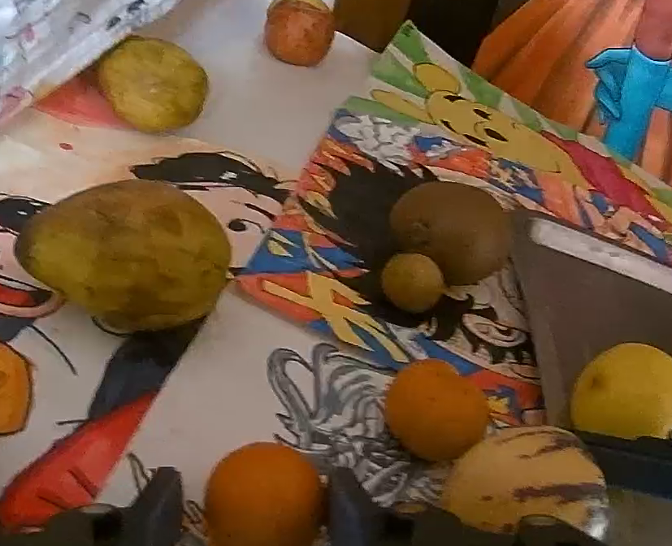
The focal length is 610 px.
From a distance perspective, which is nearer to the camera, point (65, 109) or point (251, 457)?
point (251, 457)

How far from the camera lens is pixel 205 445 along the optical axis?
173 millimetres

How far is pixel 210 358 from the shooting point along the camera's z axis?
0.662 ft

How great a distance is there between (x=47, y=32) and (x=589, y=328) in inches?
12.37

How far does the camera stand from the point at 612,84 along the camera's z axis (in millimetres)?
824

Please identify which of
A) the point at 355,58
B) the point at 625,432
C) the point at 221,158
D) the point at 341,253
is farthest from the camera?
the point at 355,58

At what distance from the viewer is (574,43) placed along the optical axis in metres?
0.80

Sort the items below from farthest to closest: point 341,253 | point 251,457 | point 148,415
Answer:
point 341,253 → point 148,415 → point 251,457

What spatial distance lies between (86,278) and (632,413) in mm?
202

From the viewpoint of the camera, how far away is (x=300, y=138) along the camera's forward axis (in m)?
0.40

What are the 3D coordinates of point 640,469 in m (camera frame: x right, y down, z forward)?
(0.097, 0.057, 0.164)

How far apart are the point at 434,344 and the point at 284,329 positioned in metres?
0.07

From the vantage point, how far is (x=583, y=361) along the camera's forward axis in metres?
0.29

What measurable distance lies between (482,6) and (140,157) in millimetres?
655

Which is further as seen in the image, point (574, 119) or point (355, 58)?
point (574, 119)

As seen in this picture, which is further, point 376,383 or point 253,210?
point 253,210

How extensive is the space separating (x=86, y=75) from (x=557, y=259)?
0.31m

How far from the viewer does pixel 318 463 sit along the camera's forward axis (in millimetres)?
183

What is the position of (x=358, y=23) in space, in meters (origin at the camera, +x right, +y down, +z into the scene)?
(0.031, -0.271, 0.619)

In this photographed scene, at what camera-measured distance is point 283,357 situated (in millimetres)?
214

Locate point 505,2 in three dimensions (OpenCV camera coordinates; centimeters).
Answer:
(25.1, -38.8, 77.9)

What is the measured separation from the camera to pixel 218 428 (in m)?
0.18

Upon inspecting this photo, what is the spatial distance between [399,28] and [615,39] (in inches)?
15.62
